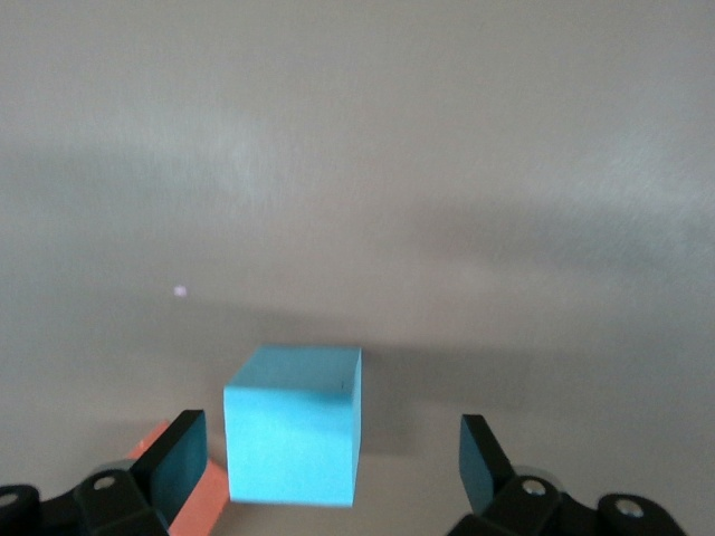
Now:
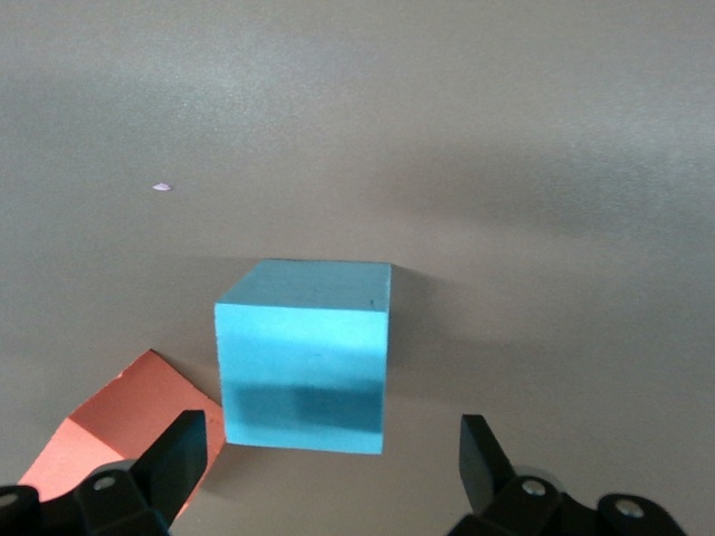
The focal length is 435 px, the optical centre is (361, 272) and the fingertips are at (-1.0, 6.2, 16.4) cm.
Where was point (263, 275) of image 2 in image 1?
[260, 361]
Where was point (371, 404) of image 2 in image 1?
[343, 468]
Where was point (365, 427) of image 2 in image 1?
[339, 486]
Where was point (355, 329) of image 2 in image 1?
[329, 407]
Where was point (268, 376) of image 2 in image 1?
[263, 446]
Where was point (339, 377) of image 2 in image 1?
[316, 446]
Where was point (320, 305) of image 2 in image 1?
[302, 387]
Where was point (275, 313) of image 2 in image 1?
[268, 394]
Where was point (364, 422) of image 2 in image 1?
[338, 482]
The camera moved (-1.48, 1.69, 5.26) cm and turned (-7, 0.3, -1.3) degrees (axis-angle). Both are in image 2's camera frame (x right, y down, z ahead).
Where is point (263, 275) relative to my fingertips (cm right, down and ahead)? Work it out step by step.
Match in image 1: (260, 361)
Lens distortion: small
With the camera's turn undone = (260, 361) rotated by (7, -0.3, 1.3) degrees = (258, 305)
Shift in y = 305 - 275 = 30 px
Pixels from centre = 305 - 272 = 33 px
Depth = (focal length * move down - pixels from centre * move ahead) / shift = (435 * 1.69 - 33 * 5.26) / 30 = (735.15 - 173.58) / 30 = 561.57 / 30 = 18.7 cm
Right of the camera = (x - centre x) * depth / focal length = (263 - 361) * 18.7 / 435 = -4.2 cm
Down from the camera = (y - centre y) * depth / focal length = (275 - 272) * 18.7 / 435 = 0.1 cm
Offset = (right, down, depth) - fingertips = (-4.2, 0.1, 18.7) - (-1.0, 6.2, 16.4) = (-3.2, -6.1, 2.3) cm
If I closed now, would that point be between the fingertips? no
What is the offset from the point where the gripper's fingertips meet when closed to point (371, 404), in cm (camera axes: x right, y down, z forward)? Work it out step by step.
Match in image 1: (343, 468)
Lens distortion: small
With the camera's turn undone = (343, 468) rotated by (7, -0.3, 1.3) degrees = (338, 407)
Shift in x = 338 - 371 = -33 px
Pixels from centre = 338 - 361 = -23 px
Depth = (focal length * move right - pixels from centre * move ahead) / shift = (435 * (-1.48) - (-23) * 5.26) / (-33) = (-643.8 - (-120.98)) / (-33) = -522.82 / (-33) = 15.8 cm
Right of the camera = (x - centre x) * depth / focal length = (371 - 361) * 15.8 / 435 = 0.4 cm
Down from the camera = (y - centre y) * depth / focal length = (404 - 272) * 15.8 / 435 = 4.8 cm
Offset = (right, down, depth) - fingertips = (0.4, 4.8, 15.8) - (-1.0, 6.2, 16.4) = (1.4, -1.4, -0.6) cm
If I closed now, would that point be between the fingertips? maybe
